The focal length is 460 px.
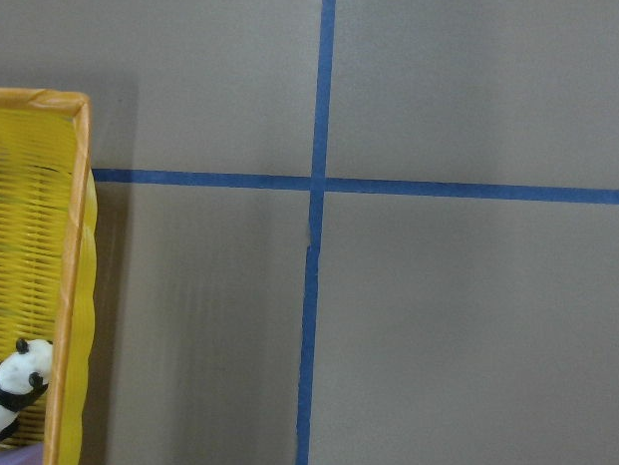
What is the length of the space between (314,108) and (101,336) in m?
0.232

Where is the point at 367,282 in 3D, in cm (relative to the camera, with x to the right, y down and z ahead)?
(4.2, 3.6, 33.2)

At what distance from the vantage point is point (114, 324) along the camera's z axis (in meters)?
0.342

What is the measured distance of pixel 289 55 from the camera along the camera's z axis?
13.50 inches

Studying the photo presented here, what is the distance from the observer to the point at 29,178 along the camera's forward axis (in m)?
0.343

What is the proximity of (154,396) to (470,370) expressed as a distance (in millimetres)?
229

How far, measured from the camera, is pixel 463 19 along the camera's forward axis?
0.335 m

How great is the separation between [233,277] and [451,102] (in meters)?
0.203

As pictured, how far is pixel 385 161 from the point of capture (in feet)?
1.097

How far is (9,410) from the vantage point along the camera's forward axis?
0.295m

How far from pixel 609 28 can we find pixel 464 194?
0.156 metres

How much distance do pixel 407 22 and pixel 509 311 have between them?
0.221 meters

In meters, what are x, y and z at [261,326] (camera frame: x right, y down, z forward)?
(-0.035, 0.069, 0.336)

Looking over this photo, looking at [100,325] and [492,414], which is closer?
[492,414]

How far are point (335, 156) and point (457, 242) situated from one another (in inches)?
4.22

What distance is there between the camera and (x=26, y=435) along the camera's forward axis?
1.098 ft

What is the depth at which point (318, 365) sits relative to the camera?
1.089ft

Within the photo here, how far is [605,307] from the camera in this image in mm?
319

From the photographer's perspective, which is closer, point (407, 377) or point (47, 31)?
point (407, 377)

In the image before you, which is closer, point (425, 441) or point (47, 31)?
point (425, 441)

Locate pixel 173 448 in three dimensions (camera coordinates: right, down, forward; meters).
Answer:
(-0.099, 0.158, 0.336)
